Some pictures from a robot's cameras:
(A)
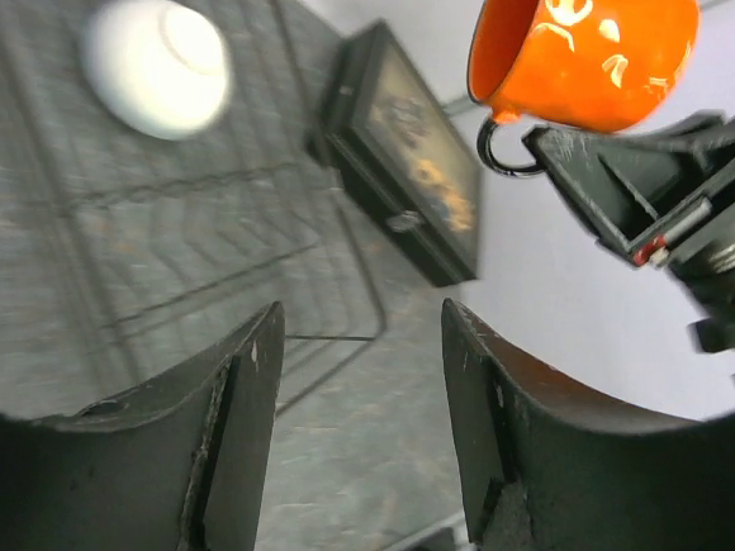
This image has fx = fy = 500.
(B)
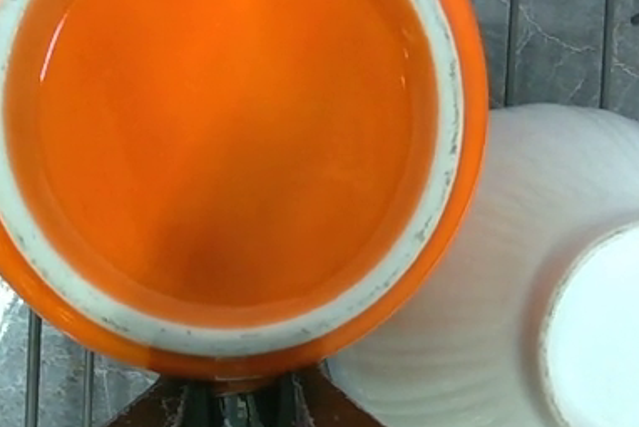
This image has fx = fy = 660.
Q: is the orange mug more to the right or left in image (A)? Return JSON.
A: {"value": "right"}
